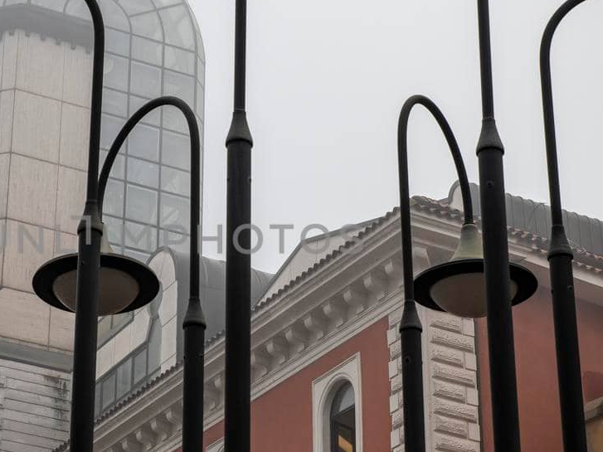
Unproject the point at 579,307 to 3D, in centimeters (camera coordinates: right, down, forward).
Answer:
(367, 108, 2121)

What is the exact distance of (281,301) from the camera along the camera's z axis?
2131cm

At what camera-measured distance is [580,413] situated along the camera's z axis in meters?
7.26

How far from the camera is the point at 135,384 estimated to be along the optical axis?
101 feet

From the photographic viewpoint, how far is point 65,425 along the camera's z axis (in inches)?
1456

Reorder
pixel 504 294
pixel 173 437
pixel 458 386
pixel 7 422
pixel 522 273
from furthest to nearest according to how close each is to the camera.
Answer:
pixel 7 422
pixel 173 437
pixel 458 386
pixel 522 273
pixel 504 294

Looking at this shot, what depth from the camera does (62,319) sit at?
37637mm

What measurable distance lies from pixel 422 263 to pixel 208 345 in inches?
174

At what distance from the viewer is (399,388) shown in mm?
19392

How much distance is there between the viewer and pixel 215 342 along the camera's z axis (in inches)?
905

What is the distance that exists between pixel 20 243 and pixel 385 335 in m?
19.4

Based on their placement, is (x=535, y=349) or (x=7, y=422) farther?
(x=7, y=422)

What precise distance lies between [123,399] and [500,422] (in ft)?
60.6

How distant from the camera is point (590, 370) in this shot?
20910 millimetres

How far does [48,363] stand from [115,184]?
249 inches

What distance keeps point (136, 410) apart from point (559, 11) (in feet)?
56.4

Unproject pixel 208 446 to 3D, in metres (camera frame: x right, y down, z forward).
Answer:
(-1.37, 3.26, 23.20)

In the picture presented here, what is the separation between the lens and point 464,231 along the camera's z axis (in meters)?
8.49

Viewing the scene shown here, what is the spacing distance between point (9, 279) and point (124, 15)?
9632mm

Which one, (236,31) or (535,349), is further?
(535,349)

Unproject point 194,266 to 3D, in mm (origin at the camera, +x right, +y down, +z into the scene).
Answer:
(-554, 211, 8137)

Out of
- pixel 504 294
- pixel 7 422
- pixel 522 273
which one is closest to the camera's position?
pixel 504 294

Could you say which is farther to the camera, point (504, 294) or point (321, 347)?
point (321, 347)
